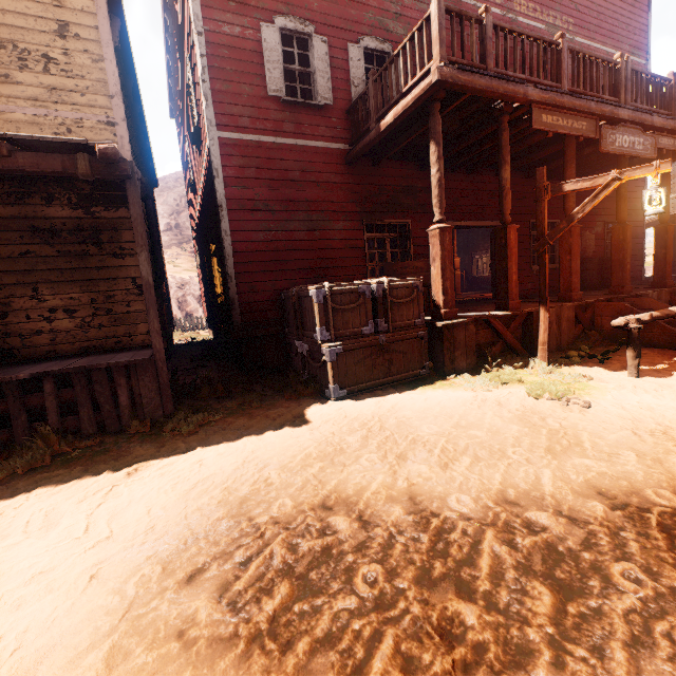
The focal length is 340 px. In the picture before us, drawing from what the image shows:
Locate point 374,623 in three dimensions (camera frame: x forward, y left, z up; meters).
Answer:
(1.70, -0.18, -1.44)

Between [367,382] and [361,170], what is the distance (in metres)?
5.44

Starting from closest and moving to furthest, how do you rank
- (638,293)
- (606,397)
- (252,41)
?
(606,397), (252,41), (638,293)

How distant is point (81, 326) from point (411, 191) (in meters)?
7.92

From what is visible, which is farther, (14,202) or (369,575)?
(14,202)

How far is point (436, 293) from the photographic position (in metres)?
6.09

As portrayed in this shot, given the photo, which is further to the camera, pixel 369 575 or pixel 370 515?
pixel 370 515

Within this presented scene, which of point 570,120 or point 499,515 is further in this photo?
point 570,120

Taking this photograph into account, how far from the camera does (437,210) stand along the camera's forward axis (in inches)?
232

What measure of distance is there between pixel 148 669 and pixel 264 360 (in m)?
6.22

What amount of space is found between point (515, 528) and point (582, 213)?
16.8 feet

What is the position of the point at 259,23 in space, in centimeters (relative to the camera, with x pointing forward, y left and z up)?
(694, 162, 645)

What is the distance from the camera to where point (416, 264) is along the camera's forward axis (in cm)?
771

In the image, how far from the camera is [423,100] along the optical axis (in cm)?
558

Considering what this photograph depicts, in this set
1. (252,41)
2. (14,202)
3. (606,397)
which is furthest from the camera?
(252,41)

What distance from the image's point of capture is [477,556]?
2.07 metres

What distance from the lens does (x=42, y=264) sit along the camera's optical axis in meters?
5.73

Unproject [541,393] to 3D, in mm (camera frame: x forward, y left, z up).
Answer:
(4520, -2719, -741)

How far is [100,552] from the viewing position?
7.84ft

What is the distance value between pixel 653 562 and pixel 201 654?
8.12 ft

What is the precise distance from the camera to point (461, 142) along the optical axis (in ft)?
24.6

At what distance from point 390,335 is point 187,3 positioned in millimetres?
7969

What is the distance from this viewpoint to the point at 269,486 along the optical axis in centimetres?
304
